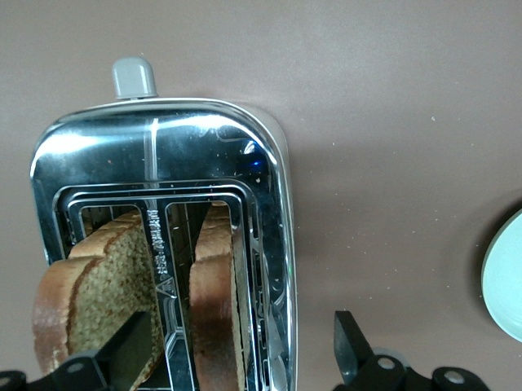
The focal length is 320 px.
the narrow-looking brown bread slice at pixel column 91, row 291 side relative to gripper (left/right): left
